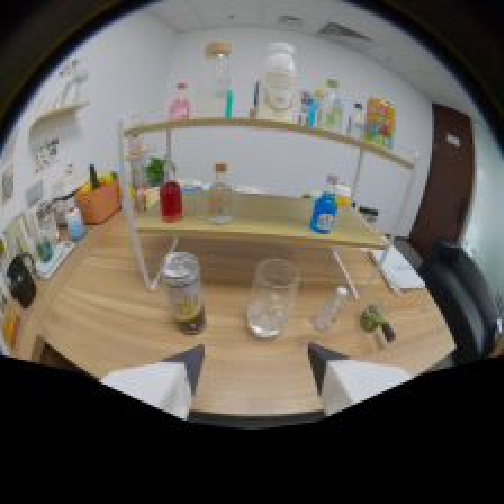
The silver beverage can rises 0.143 m from the table.
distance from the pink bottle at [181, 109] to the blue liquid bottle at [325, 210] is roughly 0.327 m
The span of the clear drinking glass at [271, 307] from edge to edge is 0.056 m.
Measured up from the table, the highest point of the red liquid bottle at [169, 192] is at 0.247 m.
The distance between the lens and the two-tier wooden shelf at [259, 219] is 0.347 m.
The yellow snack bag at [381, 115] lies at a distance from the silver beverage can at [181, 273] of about 0.383 m.
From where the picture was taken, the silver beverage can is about 0.239 m away.
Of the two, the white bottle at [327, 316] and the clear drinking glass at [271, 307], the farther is the white bottle.
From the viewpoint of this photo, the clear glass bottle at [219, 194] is 0.284 m away.
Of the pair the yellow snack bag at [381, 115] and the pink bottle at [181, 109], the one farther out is the pink bottle.
